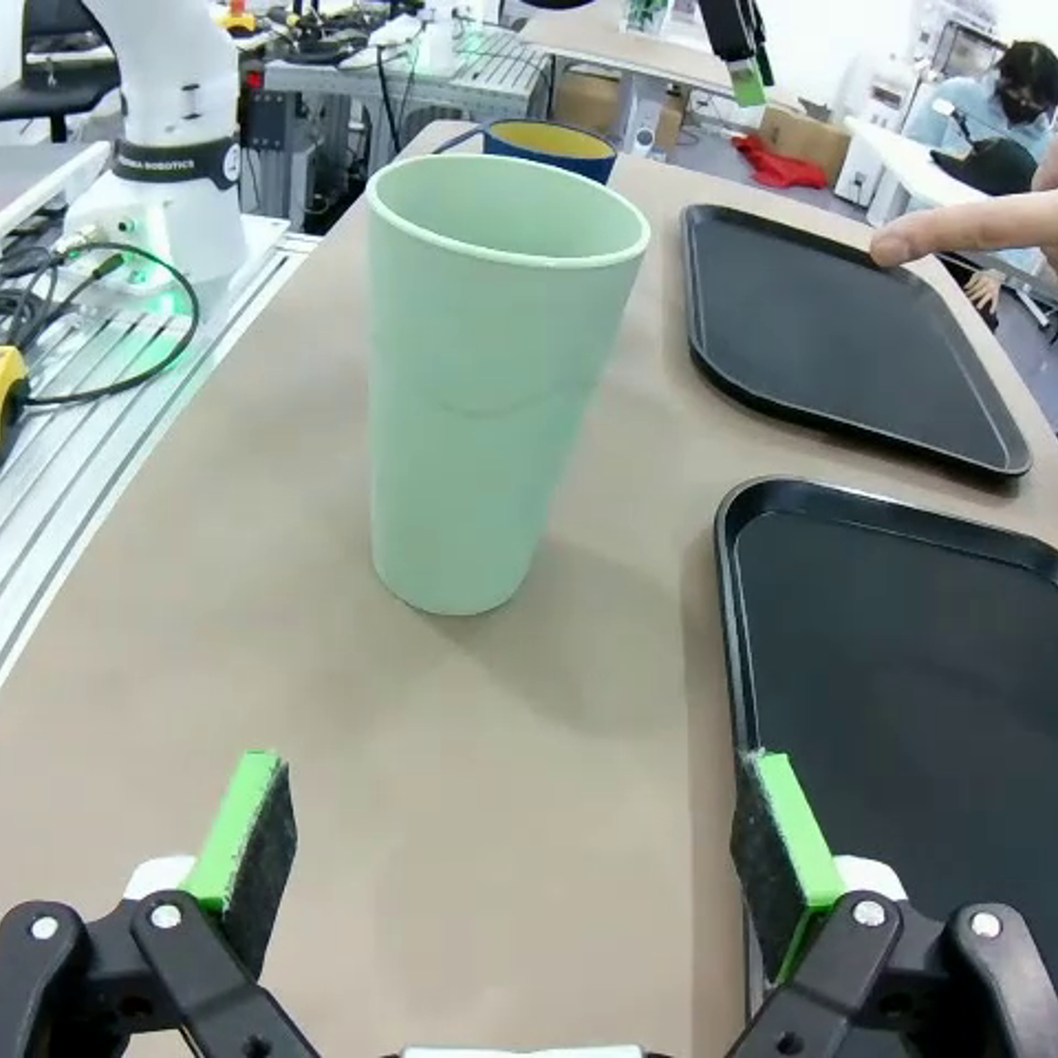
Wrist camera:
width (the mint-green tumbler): 7 cm
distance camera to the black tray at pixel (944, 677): 33 cm
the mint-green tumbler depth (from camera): 20 cm
